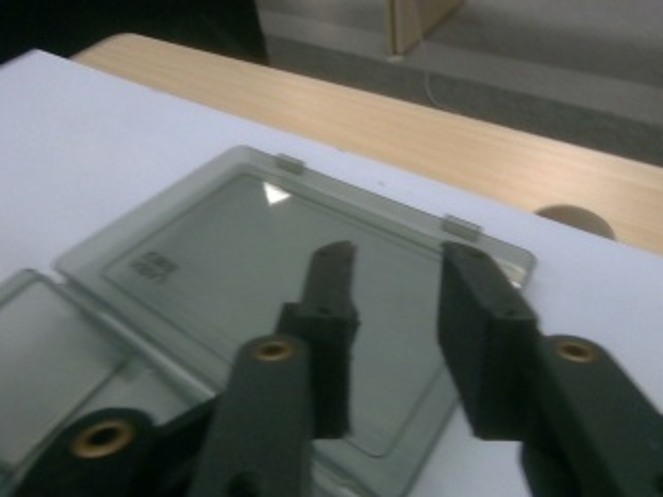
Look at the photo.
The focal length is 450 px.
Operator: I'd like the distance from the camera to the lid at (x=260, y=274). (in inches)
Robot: 9.8 in
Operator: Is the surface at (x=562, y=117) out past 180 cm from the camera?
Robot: no
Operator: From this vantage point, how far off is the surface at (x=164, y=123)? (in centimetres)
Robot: 36.3 cm
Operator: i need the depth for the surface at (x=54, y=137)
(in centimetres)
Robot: 37.2 cm
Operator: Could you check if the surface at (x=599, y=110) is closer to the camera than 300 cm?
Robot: yes
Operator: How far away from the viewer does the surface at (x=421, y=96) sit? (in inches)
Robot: 60.7 in
